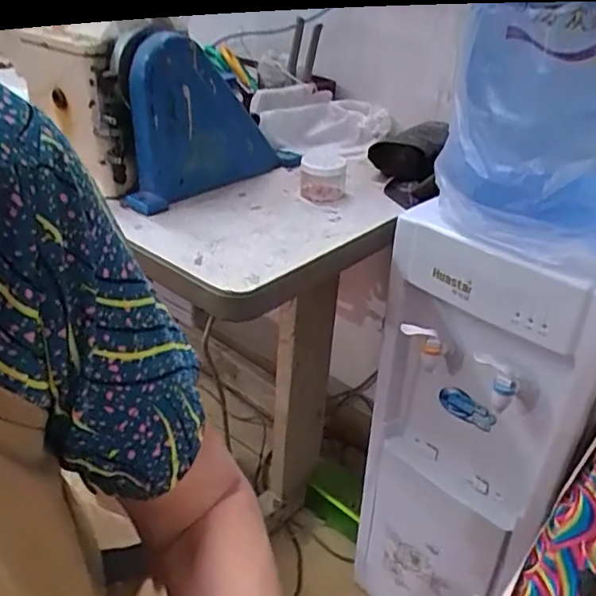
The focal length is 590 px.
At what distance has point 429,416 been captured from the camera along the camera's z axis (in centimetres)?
86.6

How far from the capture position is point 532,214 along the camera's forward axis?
0.612 metres

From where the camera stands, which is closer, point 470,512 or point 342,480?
point 470,512

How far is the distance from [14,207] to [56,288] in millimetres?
35

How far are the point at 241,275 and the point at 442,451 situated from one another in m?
0.431

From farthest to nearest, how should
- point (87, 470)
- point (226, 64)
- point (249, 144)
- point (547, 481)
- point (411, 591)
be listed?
point (226, 64) → point (411, 591) → point (249, 144) → point (547, 481) → point (87, 470)

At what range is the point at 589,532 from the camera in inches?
17.83

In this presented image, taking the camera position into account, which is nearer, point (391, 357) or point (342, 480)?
point (391, 357)

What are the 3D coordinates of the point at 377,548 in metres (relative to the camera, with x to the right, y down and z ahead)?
(0.138, 0.439, 1.035)

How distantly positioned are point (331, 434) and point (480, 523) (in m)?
0.742

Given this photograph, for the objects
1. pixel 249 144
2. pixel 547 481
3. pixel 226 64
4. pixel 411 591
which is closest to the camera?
pixel 547 481

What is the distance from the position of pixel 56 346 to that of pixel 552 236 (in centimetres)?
53.7

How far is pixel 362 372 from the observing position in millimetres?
1397

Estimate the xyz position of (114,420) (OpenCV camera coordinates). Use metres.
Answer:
(-0.088, 0.059, 0.285)

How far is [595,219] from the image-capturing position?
596 mm

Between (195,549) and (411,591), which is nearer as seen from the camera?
(195,549)

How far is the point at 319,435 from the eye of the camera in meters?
1.356

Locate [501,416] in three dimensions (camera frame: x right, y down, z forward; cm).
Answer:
(26.7, 15.6, 77.8)

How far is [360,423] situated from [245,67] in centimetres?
86.2

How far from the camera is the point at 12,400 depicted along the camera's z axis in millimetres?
235

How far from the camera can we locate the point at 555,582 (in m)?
0.414

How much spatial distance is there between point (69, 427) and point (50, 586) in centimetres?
6.8

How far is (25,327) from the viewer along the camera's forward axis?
0.229 m
